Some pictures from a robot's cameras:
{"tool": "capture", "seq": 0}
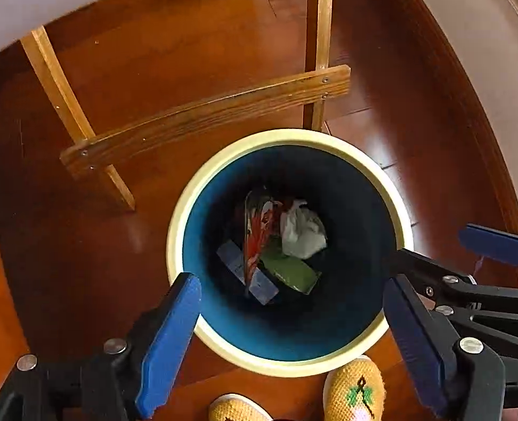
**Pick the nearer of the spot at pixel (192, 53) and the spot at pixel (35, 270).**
spot at pixel (35, 270)

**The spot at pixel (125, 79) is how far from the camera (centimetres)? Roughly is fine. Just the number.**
65

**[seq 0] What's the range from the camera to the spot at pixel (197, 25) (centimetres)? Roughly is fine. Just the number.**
68

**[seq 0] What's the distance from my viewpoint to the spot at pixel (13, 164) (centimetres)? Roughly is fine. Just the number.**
60

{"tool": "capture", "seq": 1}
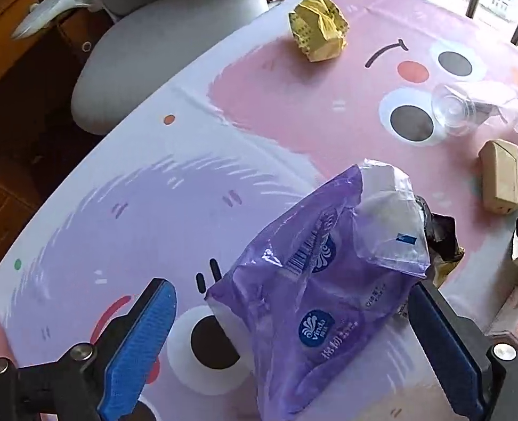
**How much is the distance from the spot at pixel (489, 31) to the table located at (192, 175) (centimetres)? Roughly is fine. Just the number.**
43

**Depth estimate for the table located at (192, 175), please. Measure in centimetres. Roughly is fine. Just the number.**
30

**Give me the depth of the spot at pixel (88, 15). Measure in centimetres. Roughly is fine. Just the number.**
76

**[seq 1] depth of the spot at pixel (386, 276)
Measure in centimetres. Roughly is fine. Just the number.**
18

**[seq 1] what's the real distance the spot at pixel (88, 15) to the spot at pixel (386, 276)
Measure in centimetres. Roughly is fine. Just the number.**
103

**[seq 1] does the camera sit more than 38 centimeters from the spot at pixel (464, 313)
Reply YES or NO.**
NO.

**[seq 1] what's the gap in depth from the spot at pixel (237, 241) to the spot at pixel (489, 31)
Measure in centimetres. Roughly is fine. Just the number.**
5

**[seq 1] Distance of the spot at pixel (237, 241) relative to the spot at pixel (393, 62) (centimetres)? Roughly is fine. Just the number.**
25

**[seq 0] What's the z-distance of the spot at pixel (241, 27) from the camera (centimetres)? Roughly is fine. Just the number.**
69

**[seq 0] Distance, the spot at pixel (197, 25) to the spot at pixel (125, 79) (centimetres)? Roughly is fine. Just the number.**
21

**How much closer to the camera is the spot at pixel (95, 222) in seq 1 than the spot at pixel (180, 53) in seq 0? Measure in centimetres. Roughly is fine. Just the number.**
37

